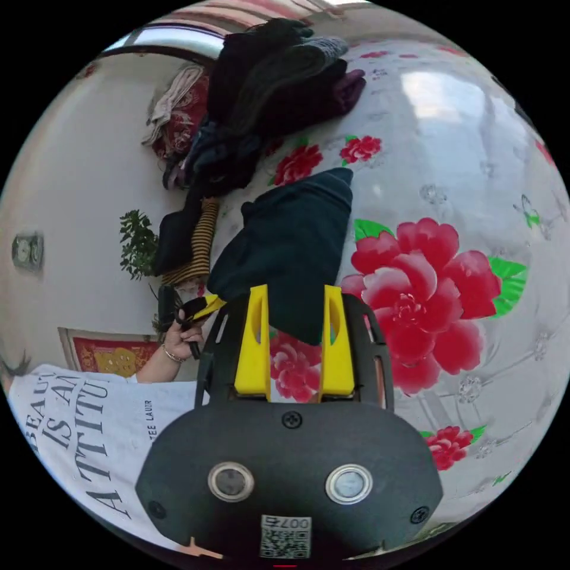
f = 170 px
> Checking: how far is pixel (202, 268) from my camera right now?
0.670 m
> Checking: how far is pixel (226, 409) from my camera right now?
0.046 m
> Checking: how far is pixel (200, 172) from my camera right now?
0.562 m
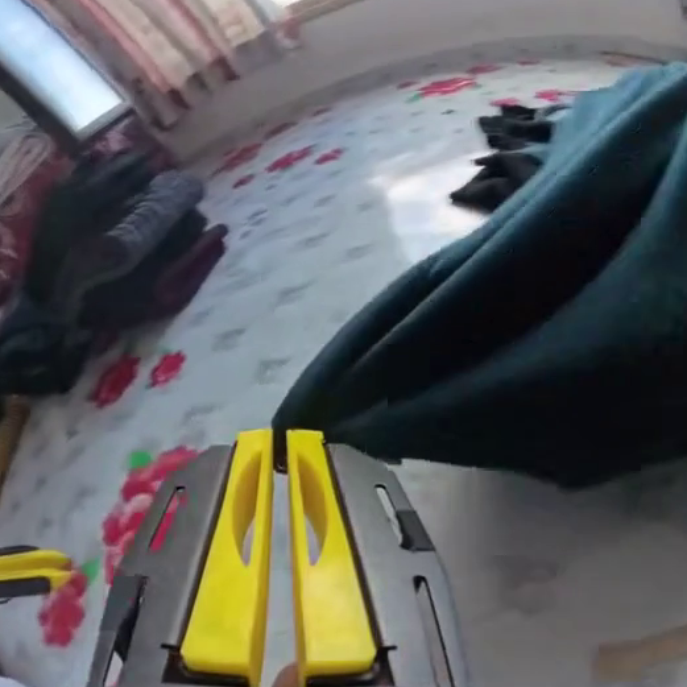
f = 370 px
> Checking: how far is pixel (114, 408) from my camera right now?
0.678 m
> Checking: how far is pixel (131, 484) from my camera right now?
0.505 m
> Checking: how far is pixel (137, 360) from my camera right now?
0.761 m
